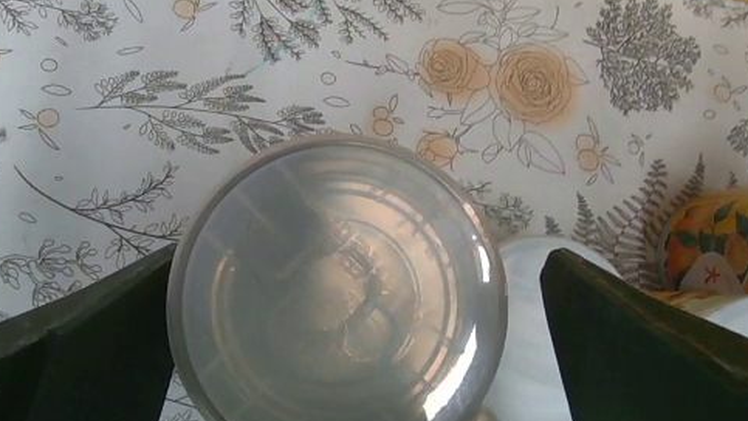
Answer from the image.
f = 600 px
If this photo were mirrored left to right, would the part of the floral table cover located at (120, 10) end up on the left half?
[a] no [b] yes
[a] no
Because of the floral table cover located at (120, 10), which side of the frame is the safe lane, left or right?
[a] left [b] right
[b] right
